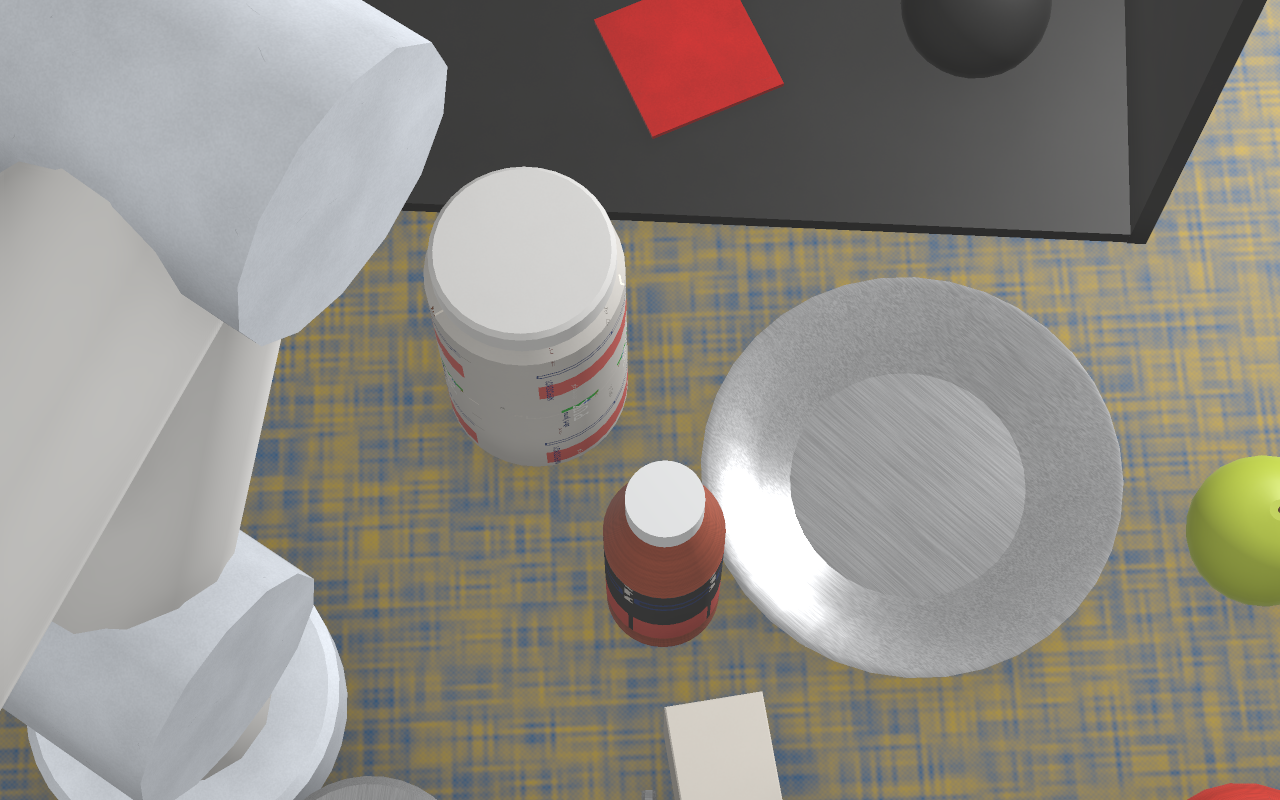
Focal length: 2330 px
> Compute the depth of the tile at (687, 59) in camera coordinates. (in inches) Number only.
41.9
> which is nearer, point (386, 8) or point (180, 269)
point (180, 269)
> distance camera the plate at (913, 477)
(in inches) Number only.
39.5
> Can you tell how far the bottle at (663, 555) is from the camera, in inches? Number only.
34.7
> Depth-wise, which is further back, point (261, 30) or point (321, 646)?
point (321, 646)
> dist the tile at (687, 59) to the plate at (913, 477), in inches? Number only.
8.7
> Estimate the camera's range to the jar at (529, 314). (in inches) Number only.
34.4
